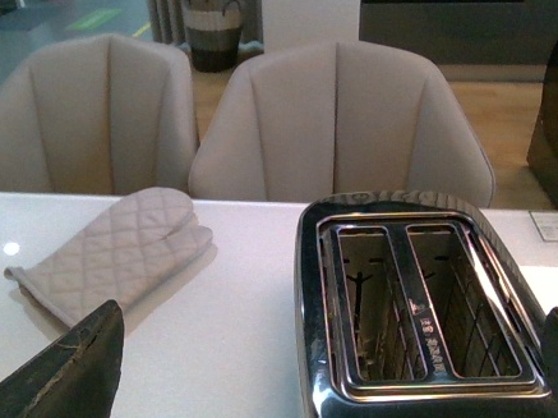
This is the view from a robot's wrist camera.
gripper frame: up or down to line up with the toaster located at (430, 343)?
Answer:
down
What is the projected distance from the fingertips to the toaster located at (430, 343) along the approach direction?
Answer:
5.7 inches
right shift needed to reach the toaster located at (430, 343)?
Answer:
yes
